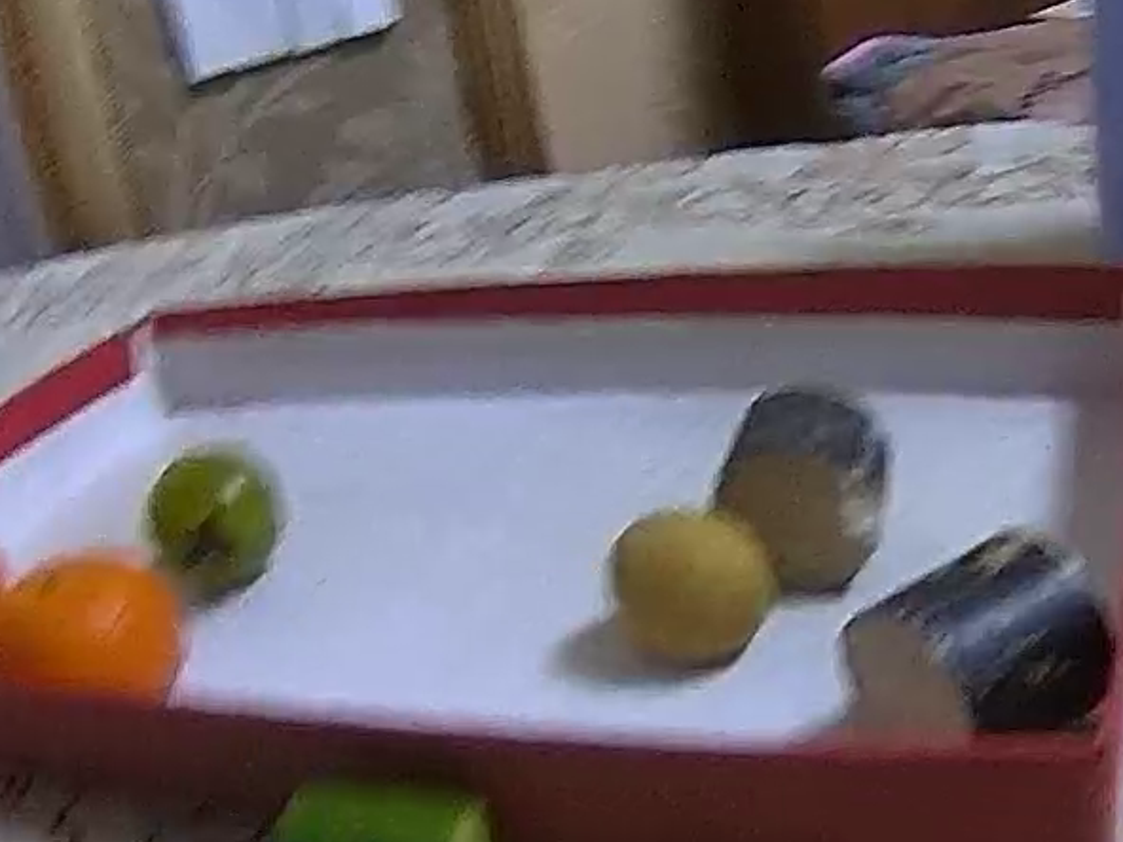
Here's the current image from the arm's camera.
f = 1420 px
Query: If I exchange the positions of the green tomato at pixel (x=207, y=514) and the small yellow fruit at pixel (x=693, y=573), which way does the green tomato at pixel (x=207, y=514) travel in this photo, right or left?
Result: Right
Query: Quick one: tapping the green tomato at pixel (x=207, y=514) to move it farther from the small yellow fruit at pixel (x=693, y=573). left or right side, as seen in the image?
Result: Right
